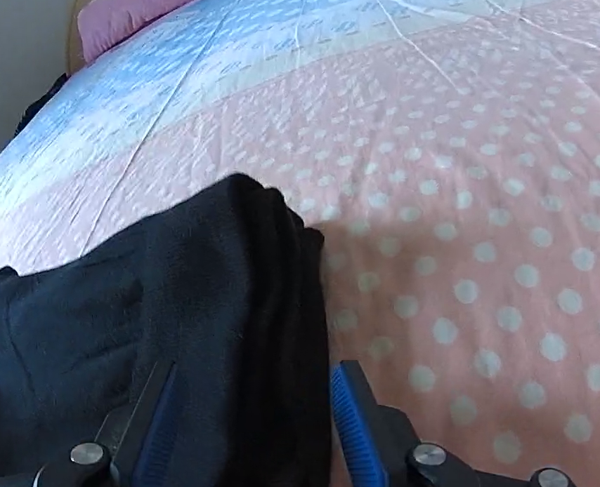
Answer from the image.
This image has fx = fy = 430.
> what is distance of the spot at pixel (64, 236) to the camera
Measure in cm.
roughly 37.3 cm
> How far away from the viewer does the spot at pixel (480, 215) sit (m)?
roughly 0.177 m
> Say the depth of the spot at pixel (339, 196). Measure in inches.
roughly 8.8 in
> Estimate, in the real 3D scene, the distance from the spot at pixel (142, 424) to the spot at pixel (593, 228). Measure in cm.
roughly 17.3 cm
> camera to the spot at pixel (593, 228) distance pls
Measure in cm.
roughly 14.7 cm
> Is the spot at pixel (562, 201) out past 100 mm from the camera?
yes
